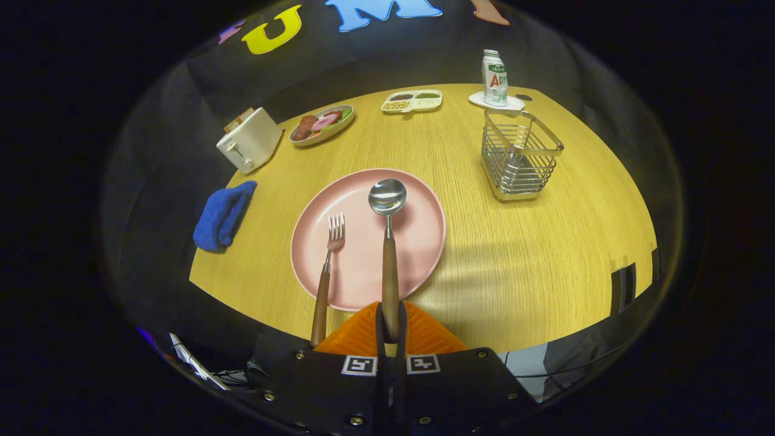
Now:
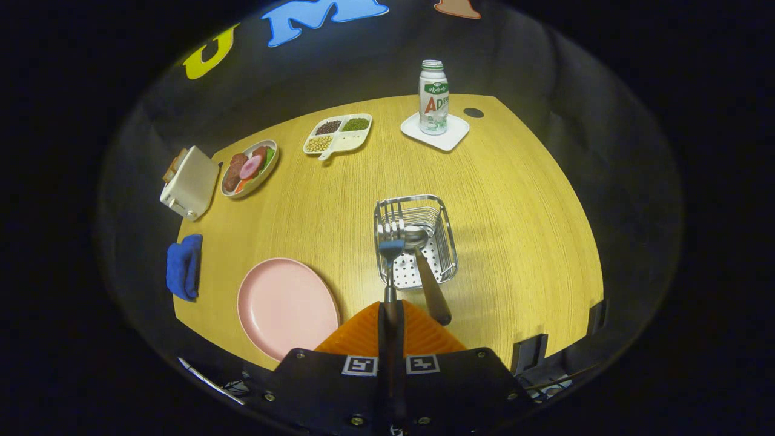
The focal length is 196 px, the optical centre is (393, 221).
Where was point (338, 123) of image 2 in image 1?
[410, 95]
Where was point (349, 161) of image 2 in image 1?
[428, 117]
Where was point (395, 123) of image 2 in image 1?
[462, 98]
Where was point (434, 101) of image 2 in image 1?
[497, 77]
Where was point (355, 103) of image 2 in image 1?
[421, 85]
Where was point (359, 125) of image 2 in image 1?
[431, 96]
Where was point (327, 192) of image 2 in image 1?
[414, 134]
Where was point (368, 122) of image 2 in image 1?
[438, 94]
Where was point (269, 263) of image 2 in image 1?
[353, 179]
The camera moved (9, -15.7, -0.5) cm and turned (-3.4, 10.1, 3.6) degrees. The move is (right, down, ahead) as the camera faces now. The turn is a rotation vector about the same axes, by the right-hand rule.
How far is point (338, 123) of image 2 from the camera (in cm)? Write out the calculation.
In image 1: (410, 95)
Lens distortion: too large to triangulate
Depth: about 42.6 cm
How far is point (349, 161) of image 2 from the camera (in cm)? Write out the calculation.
In image 1: (428, 117)
Lens distortion: too large to triangulate
Depth: about 37.8 cm
